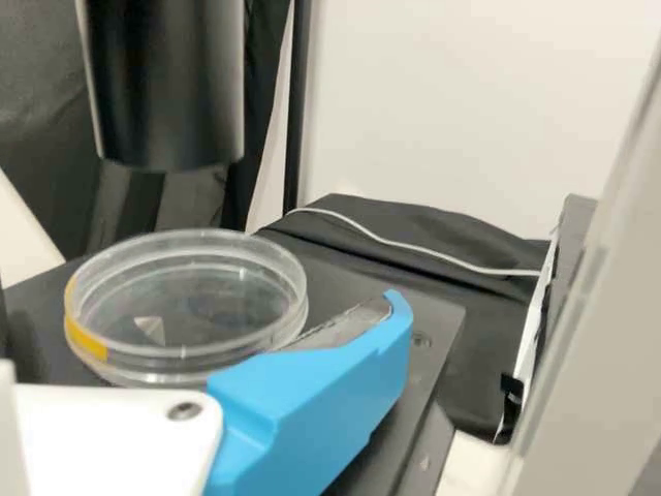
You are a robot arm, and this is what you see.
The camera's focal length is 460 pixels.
How far off is the stage at <355, 281> from whoever took this picture? Answer: 250 millimetres
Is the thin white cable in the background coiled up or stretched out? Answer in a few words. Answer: Stretched out loosely
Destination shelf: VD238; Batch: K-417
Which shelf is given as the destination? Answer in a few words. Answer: Shelf VD238
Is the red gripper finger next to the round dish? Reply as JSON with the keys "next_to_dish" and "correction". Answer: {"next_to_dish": true, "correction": "The gripper finger is blue, not red."}
Any idea how far the stage at <355, 281> is from the surface at <147, 104>? Answer: 149 millimetres
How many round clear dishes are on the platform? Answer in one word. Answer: One
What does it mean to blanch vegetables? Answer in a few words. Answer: Boil briefly, then cool quickly
